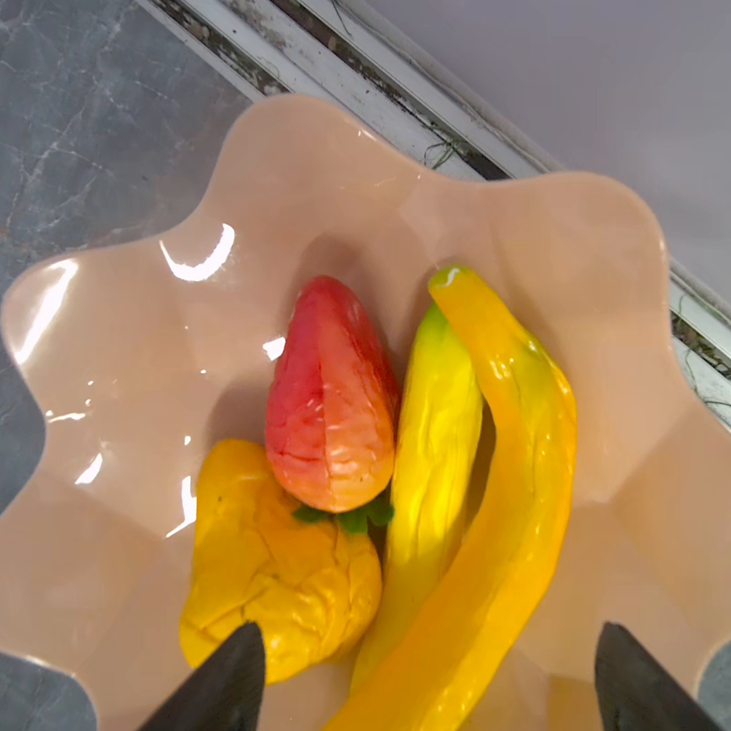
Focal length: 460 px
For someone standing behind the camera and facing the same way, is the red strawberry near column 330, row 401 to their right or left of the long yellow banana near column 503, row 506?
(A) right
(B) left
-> B
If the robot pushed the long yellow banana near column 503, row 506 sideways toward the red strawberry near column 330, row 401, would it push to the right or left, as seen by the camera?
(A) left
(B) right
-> A
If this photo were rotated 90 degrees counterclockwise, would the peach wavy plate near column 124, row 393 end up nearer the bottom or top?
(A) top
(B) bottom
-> B
